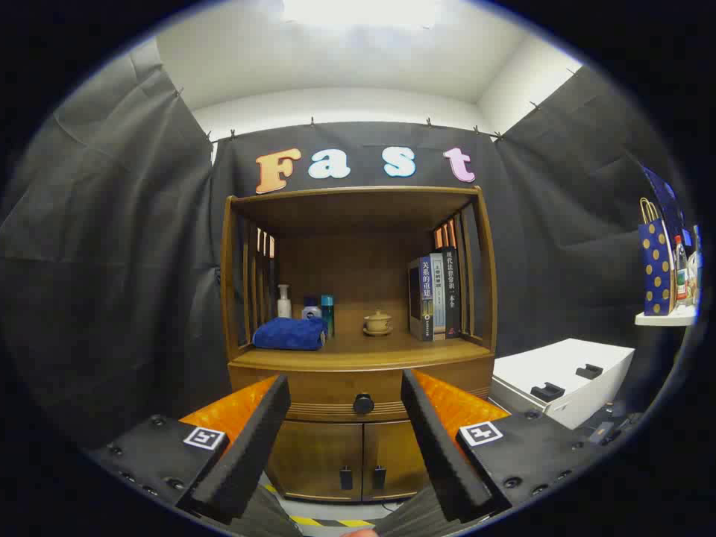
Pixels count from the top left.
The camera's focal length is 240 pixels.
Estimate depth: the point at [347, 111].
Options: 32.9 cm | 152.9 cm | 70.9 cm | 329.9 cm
152.9 cm

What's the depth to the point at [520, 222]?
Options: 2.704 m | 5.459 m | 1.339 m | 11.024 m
1.339 m

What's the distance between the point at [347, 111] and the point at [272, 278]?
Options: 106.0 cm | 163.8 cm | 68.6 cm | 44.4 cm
163.8 cm

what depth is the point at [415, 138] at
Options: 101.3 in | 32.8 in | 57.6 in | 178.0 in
57.6 in

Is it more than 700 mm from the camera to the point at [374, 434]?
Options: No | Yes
No

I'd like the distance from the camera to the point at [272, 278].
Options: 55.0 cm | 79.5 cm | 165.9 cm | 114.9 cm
79.5 cm

